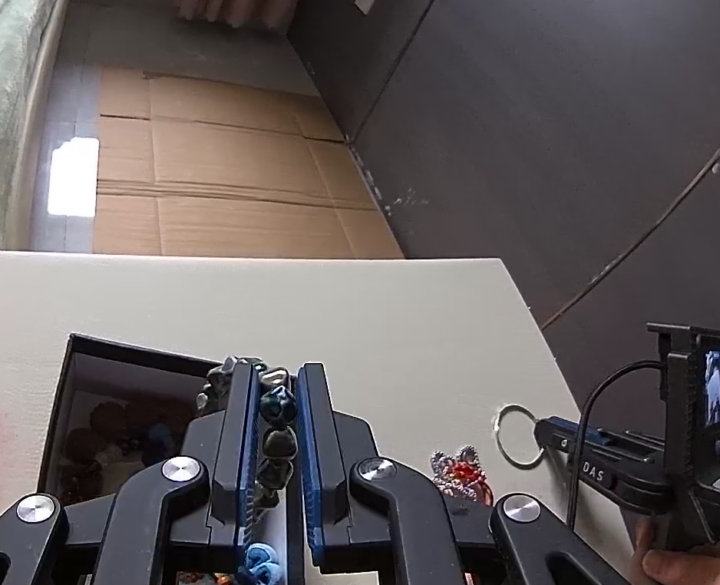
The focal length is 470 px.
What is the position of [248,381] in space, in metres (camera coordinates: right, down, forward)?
(-0.026, 0.021, 0.108)

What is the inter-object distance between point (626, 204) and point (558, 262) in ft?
0.53

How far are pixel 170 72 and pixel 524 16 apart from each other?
933mm

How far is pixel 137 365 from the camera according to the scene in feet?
0.60

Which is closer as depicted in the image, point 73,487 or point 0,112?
point 73,487

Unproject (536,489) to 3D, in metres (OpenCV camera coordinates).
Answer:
(0.134, 0.144, 0.311)

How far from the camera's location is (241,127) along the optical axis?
3.674ft

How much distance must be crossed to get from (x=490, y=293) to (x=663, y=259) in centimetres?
38.9

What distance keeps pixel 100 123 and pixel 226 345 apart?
909 mm

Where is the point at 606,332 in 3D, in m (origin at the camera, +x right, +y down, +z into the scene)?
(0.399, 0.069, 0.686)

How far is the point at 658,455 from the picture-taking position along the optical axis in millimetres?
227

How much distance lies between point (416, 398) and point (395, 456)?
4.6 centimetres

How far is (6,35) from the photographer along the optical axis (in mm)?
331

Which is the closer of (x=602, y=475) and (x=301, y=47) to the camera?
(x=602, y=475)

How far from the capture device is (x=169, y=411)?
20.3 centimetres

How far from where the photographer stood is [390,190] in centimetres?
114.0

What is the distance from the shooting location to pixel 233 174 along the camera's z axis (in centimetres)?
100.4

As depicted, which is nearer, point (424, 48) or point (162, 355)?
point (162, 355)

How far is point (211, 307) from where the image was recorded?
275mm

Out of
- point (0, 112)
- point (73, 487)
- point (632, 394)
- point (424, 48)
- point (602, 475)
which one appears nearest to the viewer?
point (73, 487)

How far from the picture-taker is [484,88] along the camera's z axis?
867 mm

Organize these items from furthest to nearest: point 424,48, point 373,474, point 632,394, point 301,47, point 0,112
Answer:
point 301,47
point 424,48
point 632,394
point 0,112
point 373,474

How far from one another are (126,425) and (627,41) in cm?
82.1
